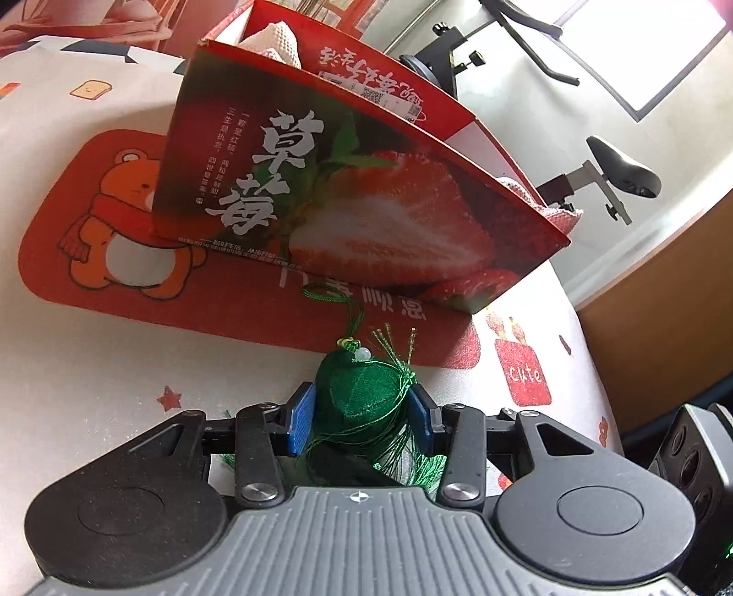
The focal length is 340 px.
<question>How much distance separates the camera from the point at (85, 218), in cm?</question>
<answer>14.5</answer>
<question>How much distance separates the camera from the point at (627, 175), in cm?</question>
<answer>54.8</answer>
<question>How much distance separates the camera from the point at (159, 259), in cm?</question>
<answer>16.5</answer>
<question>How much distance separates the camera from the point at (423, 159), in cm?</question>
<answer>15.8</answer>
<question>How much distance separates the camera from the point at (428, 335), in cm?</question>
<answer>25.7</answer>
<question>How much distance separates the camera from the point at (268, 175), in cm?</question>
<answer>15.1</answer>
